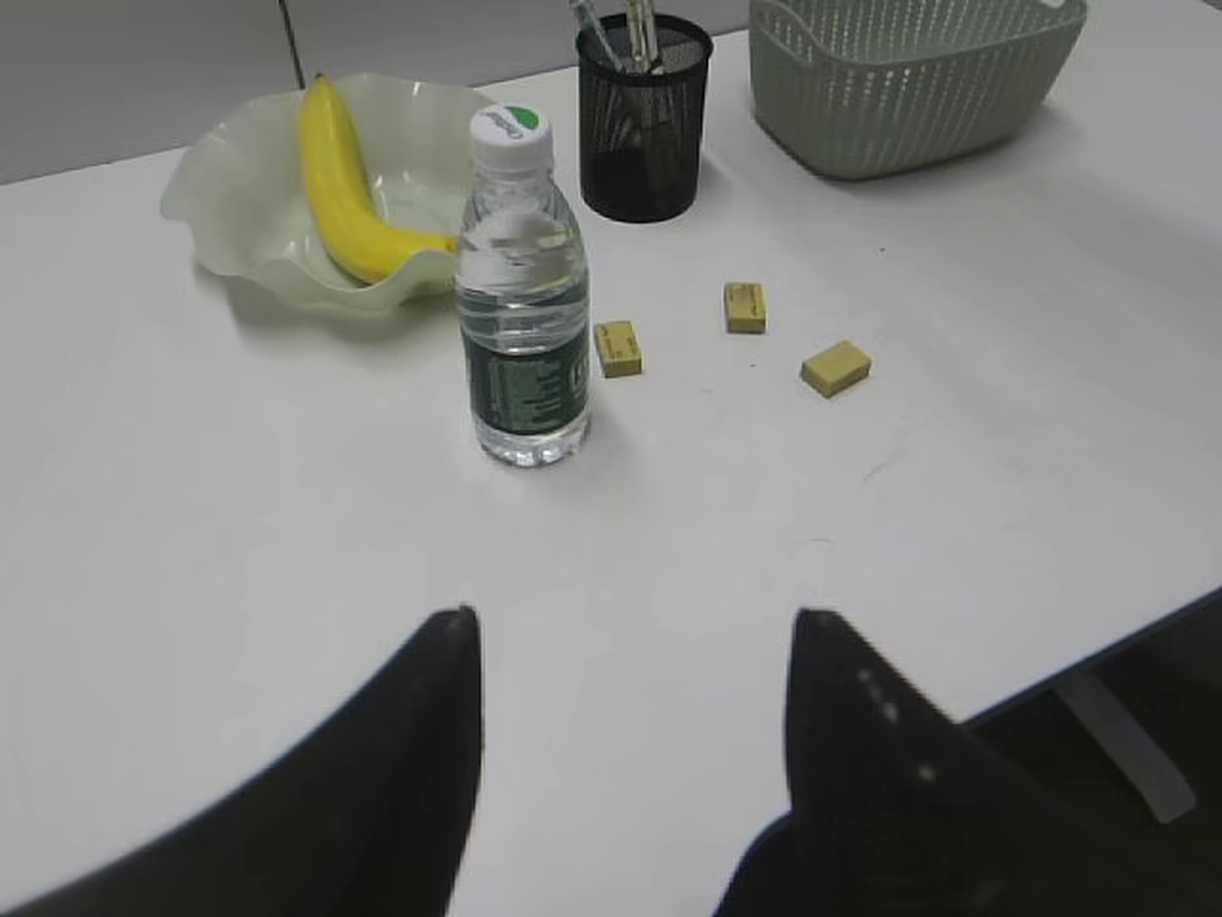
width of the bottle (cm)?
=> 5.5 centimetres.
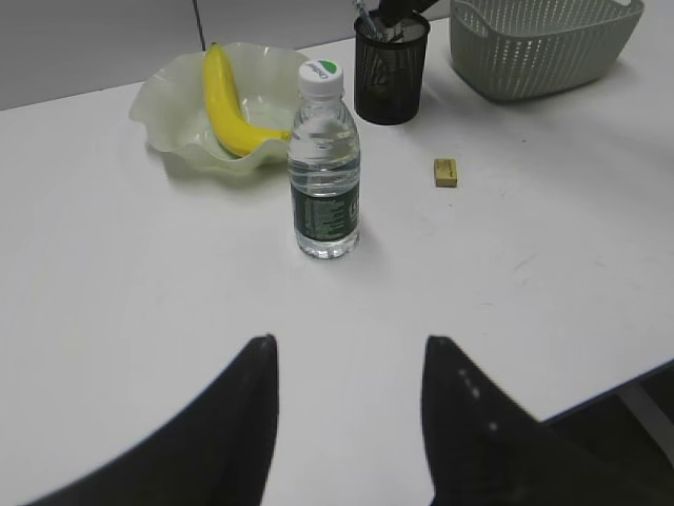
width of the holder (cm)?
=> 7.6 centimetres.
